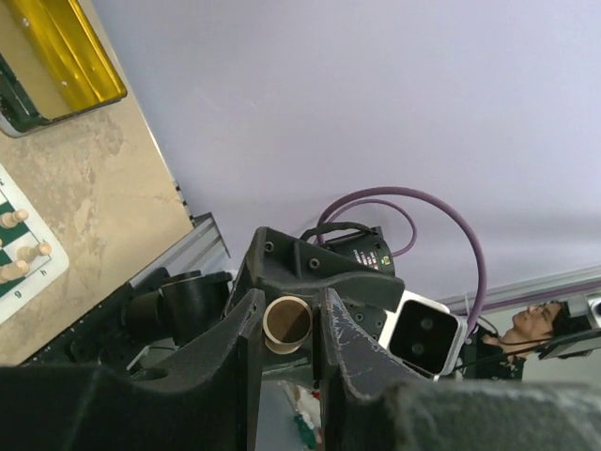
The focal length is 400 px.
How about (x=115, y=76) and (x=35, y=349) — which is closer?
(x=35, y=349)

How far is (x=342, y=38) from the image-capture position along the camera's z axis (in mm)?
635

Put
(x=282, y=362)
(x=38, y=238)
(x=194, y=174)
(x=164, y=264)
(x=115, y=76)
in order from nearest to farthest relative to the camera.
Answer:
(x=282, y=362) → (x=38, y=238) → (x=115, y=76) → (x=164, y=264) → (x=194, y=174)

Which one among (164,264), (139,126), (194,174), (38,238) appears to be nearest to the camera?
(38,238)

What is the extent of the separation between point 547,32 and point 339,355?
67.4 centimetres

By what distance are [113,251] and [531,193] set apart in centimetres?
65.1

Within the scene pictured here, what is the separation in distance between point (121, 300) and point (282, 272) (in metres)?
0.388

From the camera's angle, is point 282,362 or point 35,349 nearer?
point 282,362

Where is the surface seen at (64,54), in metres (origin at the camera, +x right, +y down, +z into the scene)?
(-0.318, -0.229, 0.554)

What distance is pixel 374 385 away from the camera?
0.229ft

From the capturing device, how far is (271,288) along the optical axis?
178mm

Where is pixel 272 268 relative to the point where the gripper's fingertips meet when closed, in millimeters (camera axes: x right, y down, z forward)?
(-13, -4, 65)

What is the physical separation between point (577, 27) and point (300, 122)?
1.428 feet

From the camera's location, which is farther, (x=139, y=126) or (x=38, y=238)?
(x=139, y=126)

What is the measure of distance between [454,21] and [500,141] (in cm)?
19.8

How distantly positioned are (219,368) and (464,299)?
0.745m

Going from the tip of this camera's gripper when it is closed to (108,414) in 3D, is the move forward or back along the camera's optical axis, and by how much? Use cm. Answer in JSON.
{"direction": "back", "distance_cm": 10.7}

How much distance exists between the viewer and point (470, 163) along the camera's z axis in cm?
65.9

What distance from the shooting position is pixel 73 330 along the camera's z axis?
1.501 ft

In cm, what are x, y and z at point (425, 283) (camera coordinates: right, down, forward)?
(23.7, 10.9, 75.1)

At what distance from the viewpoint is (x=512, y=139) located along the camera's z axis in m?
0.632

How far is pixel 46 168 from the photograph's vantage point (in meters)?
0.486

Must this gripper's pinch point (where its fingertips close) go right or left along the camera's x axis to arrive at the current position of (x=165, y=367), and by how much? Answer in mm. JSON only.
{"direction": "left", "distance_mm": 25}

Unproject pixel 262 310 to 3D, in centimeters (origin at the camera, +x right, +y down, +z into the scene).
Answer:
(-1.2, 2.7, 13.0)

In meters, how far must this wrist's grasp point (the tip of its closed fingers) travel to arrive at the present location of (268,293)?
0.031

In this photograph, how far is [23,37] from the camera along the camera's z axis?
19.92 inches

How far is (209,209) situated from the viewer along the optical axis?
792 mm
